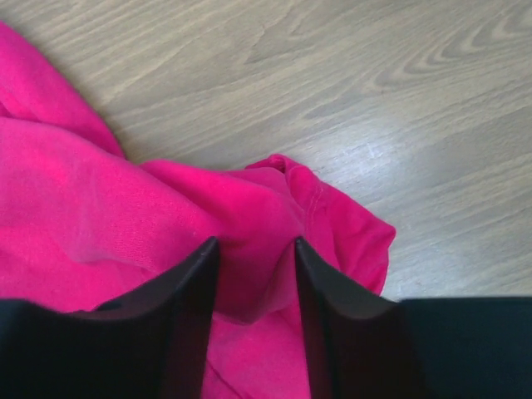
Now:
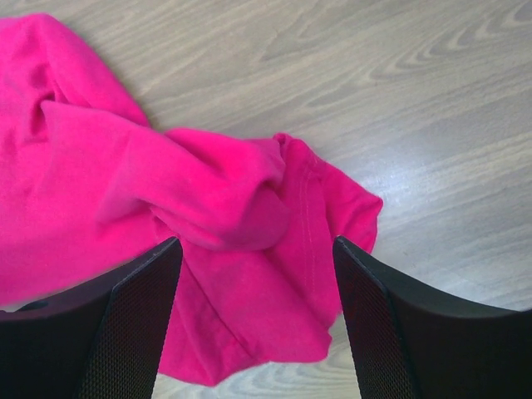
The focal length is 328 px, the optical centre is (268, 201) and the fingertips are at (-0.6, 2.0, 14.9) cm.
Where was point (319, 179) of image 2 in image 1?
[324, 208]
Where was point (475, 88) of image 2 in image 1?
[492, 97]
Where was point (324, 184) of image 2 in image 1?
[330, 213]
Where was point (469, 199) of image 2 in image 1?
[485, 221]
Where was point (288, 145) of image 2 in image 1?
[291, 173]
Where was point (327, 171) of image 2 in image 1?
[332, 198]
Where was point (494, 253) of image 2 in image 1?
[512, 279]
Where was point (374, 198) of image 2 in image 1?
[386, 227]
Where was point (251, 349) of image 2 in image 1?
out of view
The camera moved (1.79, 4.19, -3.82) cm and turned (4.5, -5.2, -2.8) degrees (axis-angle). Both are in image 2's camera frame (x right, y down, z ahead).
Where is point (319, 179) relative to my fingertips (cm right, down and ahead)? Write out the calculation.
In image 1: (324, 208)
Lens distortion: small
Corrected for the turn = (324, 208) rotated by (-4.5, 5.2, 2.8) degrees = (355, 238)
Disparity in y = 238 - 179 = 59 px
Pixels from centre = 238 - 201 = 37 px
Depth = (focal length * move down - pixels from centre * move ahead) / disparity = (328 * 4.19 - 37 * (-3.82)) / 59 = (1374.32 - (-141.34)) / 59 = 1515.66 / 59 = 25.7 cm
Right of the camera = (x - centre x) * depth / focal length = (319 - 268) * 25.7 / 328 = 4.0 cm
Down from the camera = (y - centre y) * depth / focal length = (179 - 201) * 25.7 / 328 = -1.7 cm
Offset = (right, down, depth) - fingertips = (4.0, -1.7, 25.7) - (-0.6, 2.0, 14.9) = (4.6, -3.7, 10.8) cm
Would the fingertips close on that exact spot? no
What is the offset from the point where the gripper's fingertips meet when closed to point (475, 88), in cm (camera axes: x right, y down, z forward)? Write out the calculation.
In image 1: (492, 97)
Lens distortion: small
Corrected for the turn = (492, 97) rotated by (-4.5, 5.2, 2.8) degrees = (538, 131)
Disparity in x = 538 - 475 = 63 px
Pixels from centre = 538 - 268 = 270 px
Depth = (focal length * move right - pixels from centre * move ahead) / disparity = (328 * 1.79 - 270 * (-3.82)) / 63 = (587.12 - (-1031.4)) / 63 = 1618.52 / 63 = 25.7 cm
Right of the camera: about 16.5 cm
Down from the camera: about -9.0 cm
Offset = (right, down, depth) - fingertips = (16.5, -9.0, 25.7) - (-0.6, 2.0, 14.9) = (17.1, -11.0, 10.8) cm
Would the fingertips close on that exact spot? no
